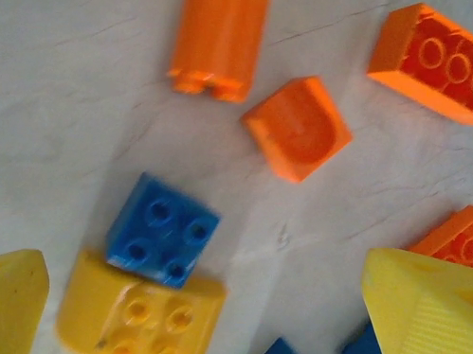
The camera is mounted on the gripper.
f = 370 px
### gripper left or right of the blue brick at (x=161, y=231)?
Right

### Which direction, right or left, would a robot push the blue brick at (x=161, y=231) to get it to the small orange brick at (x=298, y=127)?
Right

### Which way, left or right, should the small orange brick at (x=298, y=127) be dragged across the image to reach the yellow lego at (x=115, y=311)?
Left

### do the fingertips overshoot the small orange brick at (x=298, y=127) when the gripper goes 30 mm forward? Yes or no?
No

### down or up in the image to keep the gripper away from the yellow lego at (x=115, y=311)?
Up

